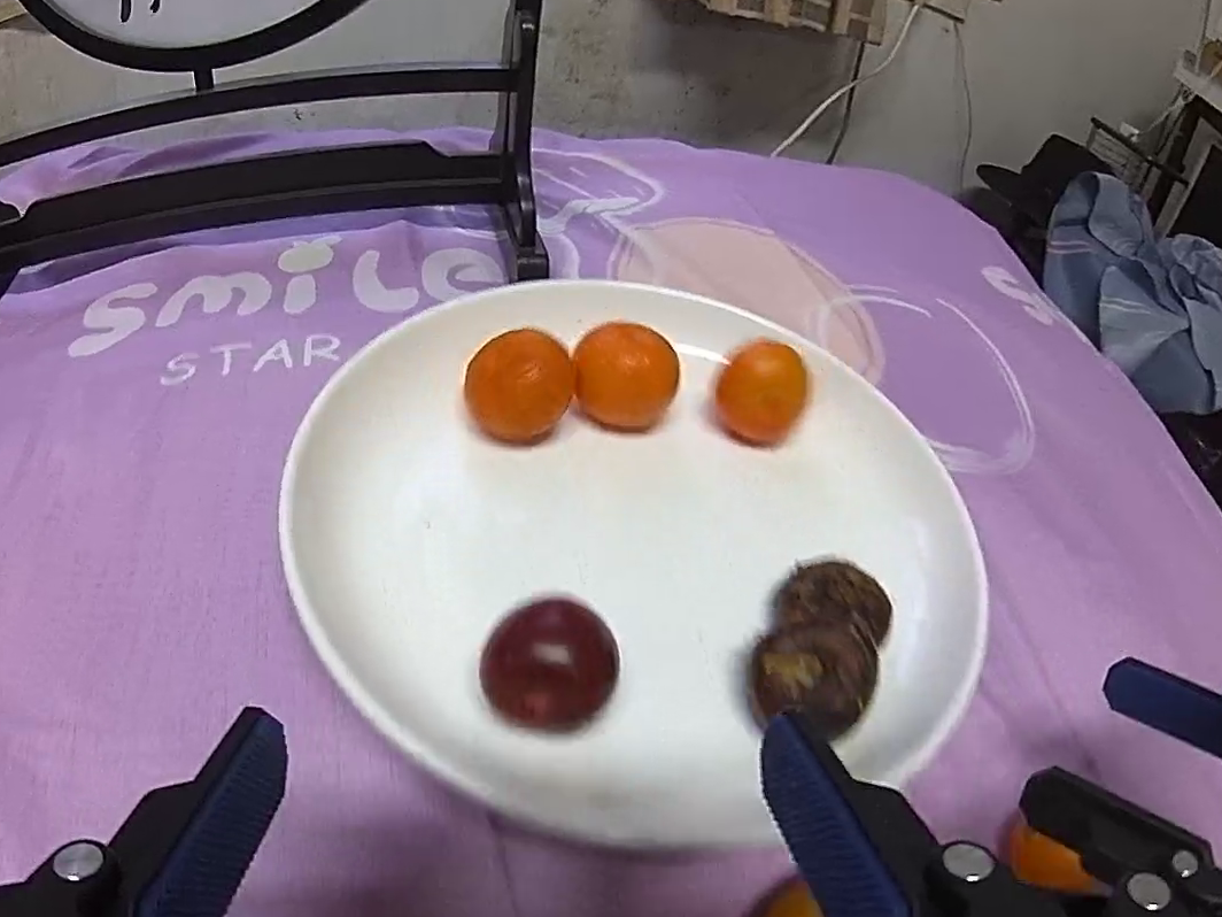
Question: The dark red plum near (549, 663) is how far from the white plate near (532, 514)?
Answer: about 88 mm

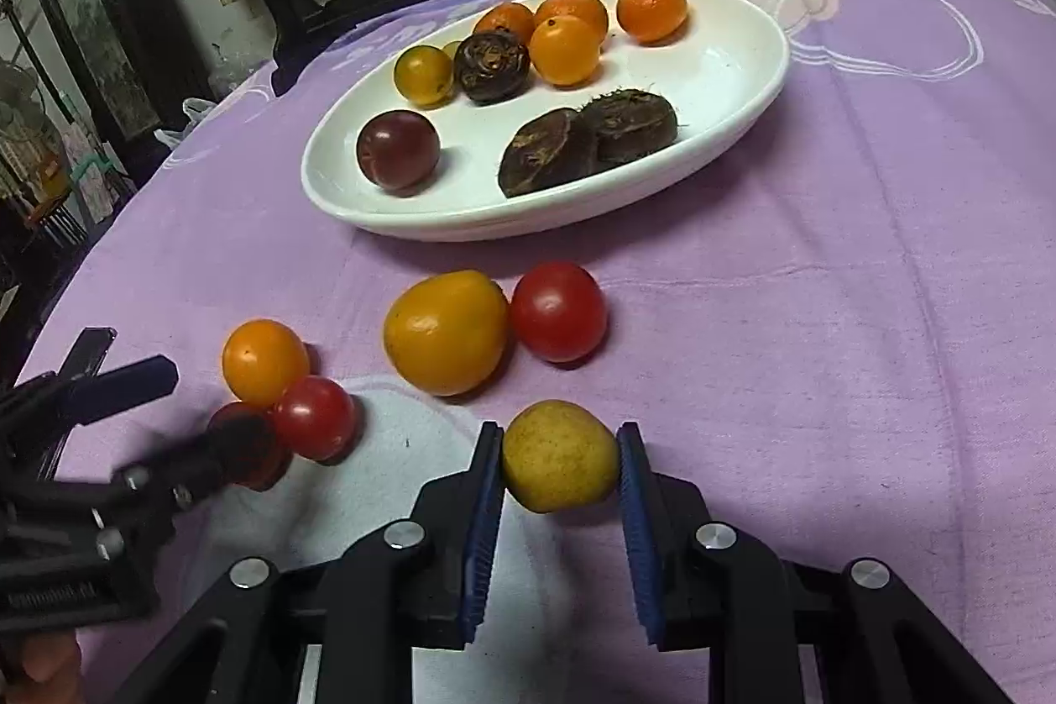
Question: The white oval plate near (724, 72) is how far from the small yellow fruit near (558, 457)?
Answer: about 219 mm

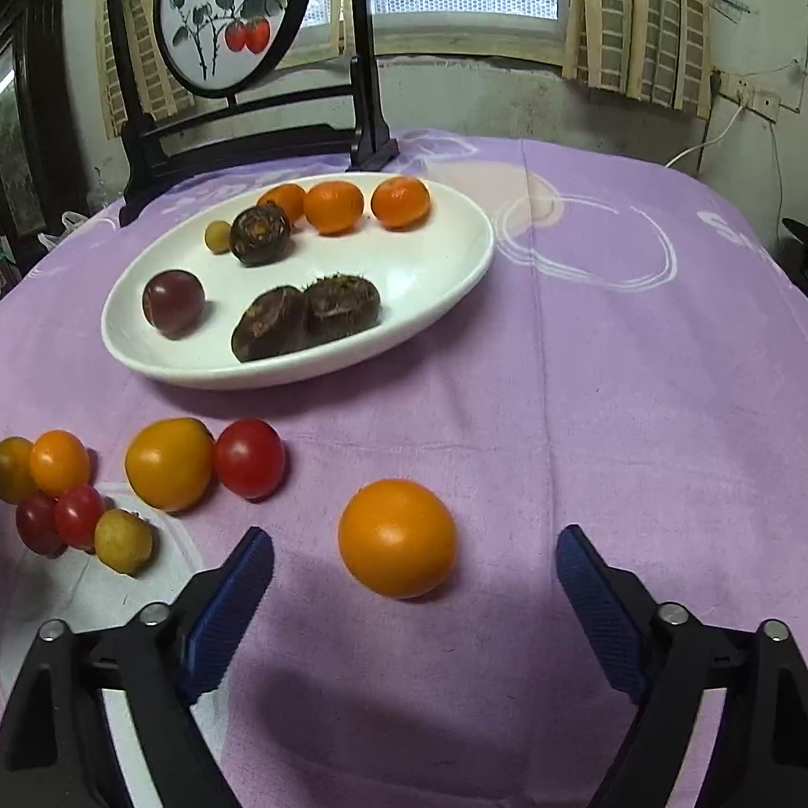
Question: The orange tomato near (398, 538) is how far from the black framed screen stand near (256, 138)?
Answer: about 493 mm

